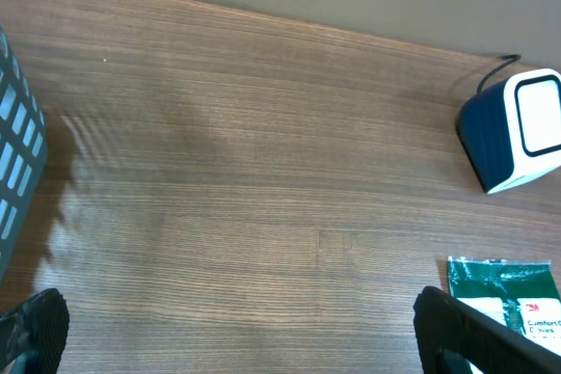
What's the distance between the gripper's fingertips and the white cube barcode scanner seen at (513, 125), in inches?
The straight-line distance between the gripper tips and the white cube barcode scanner seen at (513, 125) is 15.9 inches.
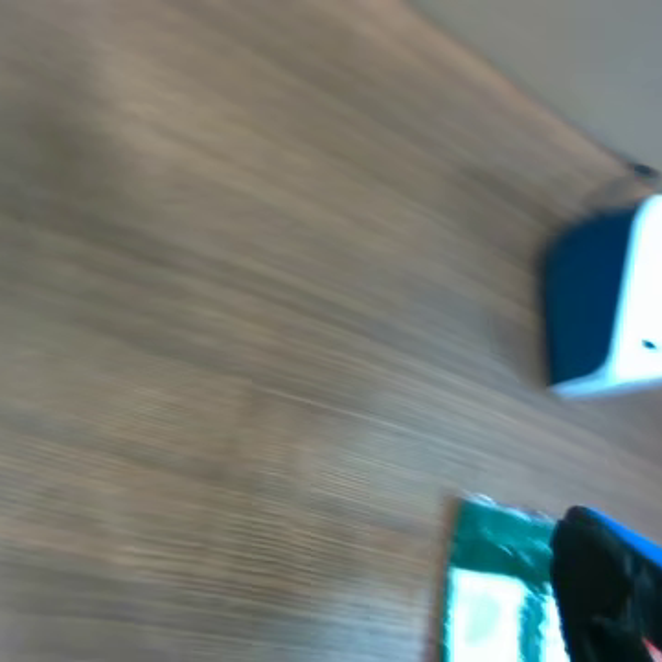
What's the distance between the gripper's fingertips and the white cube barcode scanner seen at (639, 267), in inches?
The straight-line distance between the gripper tips and the white cube barcode scanner seen at (639, 267) is 13.5 inches.
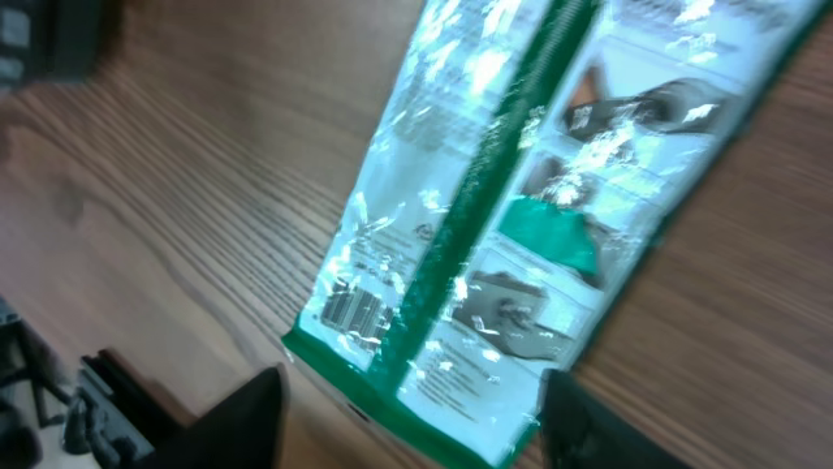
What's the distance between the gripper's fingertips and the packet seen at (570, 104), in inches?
The straight-line distance between the gripper tips and the packet seen at (570, 104) is 5.1 inches.
